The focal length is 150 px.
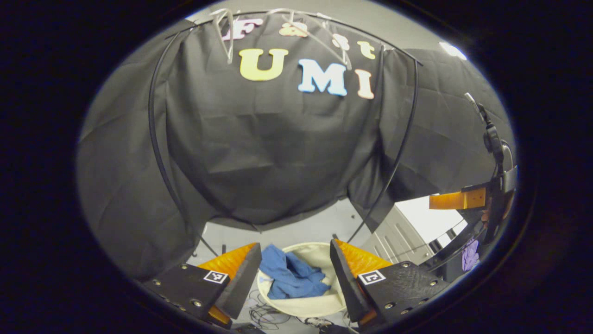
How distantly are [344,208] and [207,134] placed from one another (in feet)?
5.24

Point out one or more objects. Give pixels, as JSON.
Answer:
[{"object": "blue garment", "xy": [292, 278]}, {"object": "round laundry hamper", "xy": [305, 304]}]

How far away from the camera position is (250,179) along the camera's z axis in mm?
1191

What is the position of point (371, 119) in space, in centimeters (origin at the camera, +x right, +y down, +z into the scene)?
(76.6, -58.6, 128.4)

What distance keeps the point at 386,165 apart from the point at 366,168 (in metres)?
0.27

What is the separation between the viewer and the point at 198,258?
92.4 centimetres

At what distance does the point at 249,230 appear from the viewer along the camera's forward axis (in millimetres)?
1331

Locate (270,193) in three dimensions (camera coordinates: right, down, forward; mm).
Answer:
(-227, 235, 1313)

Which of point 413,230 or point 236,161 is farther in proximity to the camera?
point 236,161

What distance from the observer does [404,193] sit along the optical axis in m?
1.09

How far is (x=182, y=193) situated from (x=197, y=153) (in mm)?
450

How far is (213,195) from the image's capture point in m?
1.18

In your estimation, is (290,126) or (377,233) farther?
(290,126)

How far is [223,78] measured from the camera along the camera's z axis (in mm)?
743

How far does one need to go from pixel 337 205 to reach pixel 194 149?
1.58m

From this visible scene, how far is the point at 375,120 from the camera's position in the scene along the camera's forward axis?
1299 mm

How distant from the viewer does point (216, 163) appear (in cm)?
104.5

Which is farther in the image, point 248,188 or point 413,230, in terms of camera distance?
point 248,188
